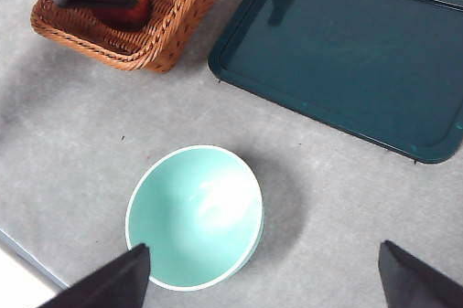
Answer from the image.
measured depth of the wicker basket at (154, 47) - 0.403 metres.
tool-frame move to the dark green tray at (390, 62) - Right 0.119 metres; up 0.014 metres; forward 0.292 metres.
the wicker basket at (154, 47) up/down offset (gripper frame) - Up 0.025 metres.
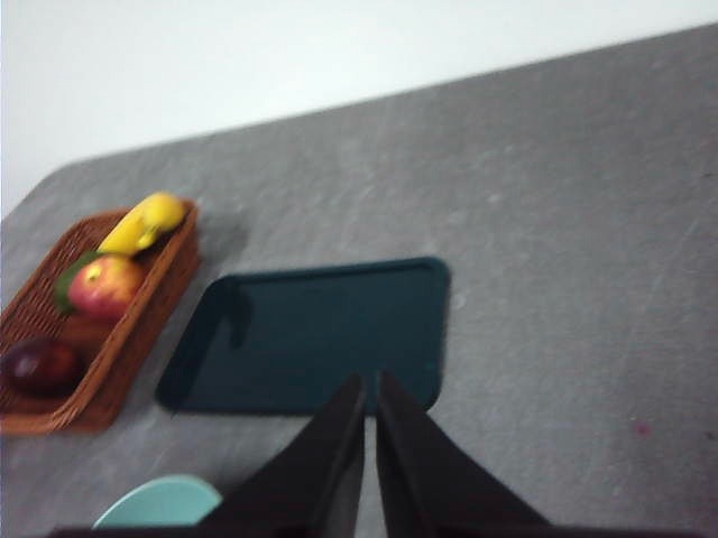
measured depth of the teal bowl at (175, 499) - 0.347 metres.
the teal bowl at (175, 499) up/down offset (gripper frame) - Down 0.201 metres.
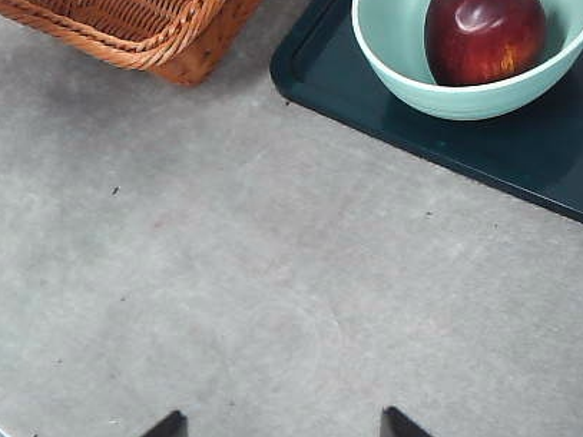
measured depth of the wicker basket at (159, 5) - 0.452 metres.
the wicker basket at (159, 5) up/down offset (gripper frame) - Up 0.085 metres.
